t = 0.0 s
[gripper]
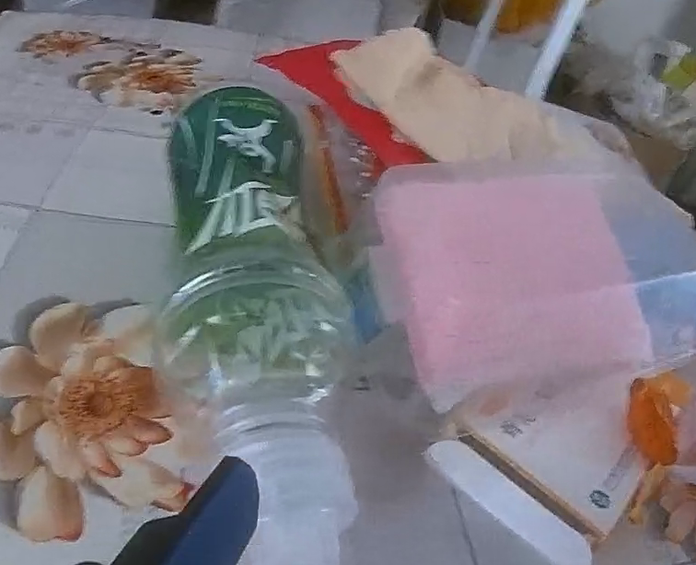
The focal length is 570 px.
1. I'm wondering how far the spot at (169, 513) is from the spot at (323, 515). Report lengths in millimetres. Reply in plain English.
Measured in 3D, the distance from the spot at (323, 515) to the spot at (169, 513) is 65 mm.
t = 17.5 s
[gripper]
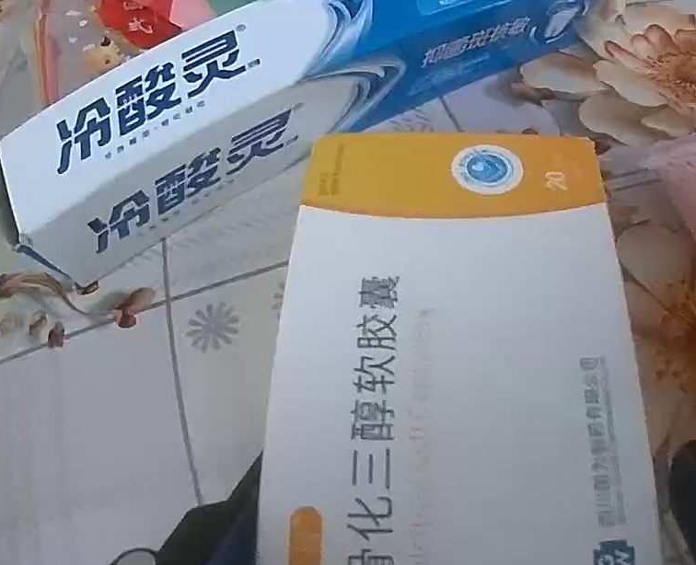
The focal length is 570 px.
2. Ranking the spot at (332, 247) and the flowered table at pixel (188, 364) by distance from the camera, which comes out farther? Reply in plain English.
Comparing how far the spot at (332, 247) and the flowered table at pixel (188, 364) are from the camera, the farther is the flowered table at pixel (188, 364).
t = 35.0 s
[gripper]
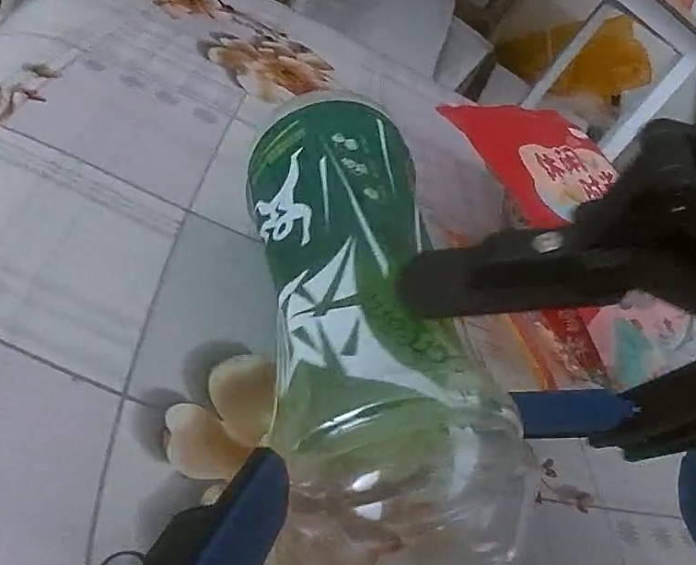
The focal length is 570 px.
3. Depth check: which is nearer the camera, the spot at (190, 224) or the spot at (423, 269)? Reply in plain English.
Weighing the spot at (190, 224) against the spot at (423, 269) for camera distance, the nearer is the spot at (423, 269).
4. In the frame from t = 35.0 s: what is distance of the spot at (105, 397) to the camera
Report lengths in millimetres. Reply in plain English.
The distance between the lens and the spot at (105, 397) is 162 mm.
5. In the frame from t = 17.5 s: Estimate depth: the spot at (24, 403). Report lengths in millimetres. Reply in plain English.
The distance between the lens and the spot at (24, 403) is 150 mm.
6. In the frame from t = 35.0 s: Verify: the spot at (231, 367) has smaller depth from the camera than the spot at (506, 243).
nope
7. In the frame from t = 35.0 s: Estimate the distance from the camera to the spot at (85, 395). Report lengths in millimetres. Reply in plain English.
The spot at (85, 395) appears at a camera distance of 159 mm.
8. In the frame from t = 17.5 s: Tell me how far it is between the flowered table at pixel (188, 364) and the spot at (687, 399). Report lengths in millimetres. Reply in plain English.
Between the flowered table at pixel (188, 364) and the spot at (687, 399), the distance is 132 mm.
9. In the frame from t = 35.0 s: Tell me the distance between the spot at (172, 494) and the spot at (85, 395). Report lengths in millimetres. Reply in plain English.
The Euclidean distance from the spot at (172, 494) to the spot at (85, 395) measures 40 mm.
